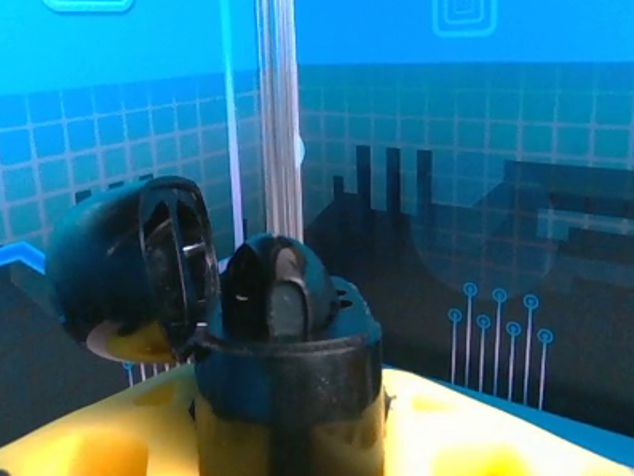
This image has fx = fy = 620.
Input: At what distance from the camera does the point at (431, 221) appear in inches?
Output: Somewhere near 31 inches.
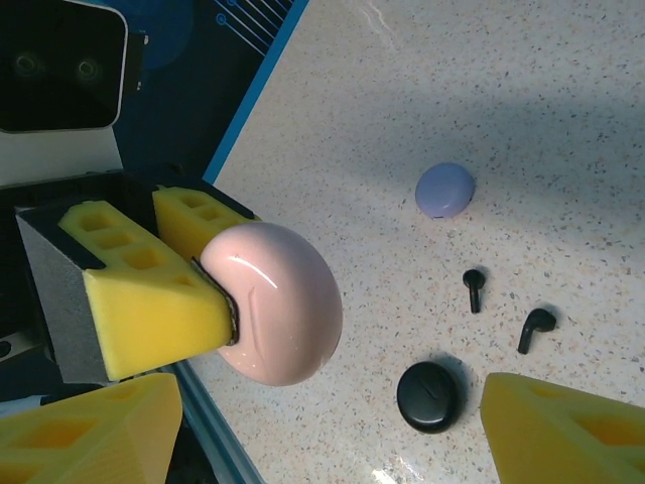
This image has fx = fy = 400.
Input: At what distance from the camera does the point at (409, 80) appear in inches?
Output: Somewhere near 17 inches.
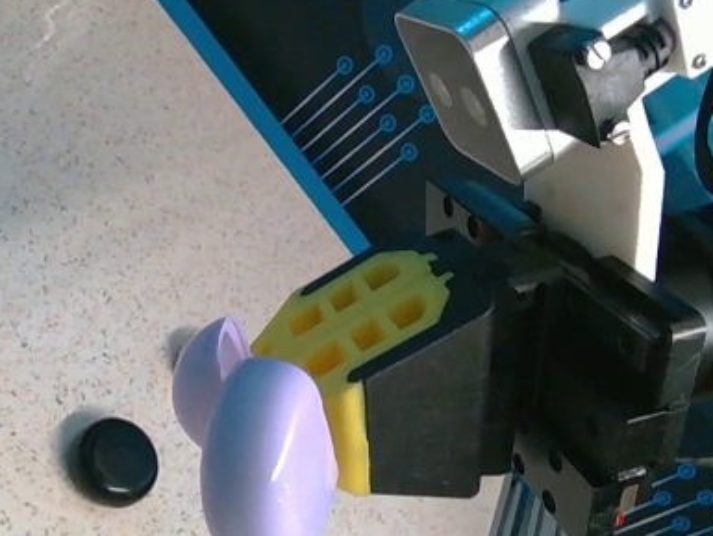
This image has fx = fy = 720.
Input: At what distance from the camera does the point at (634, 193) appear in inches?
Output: Somewhere near 7 inches.
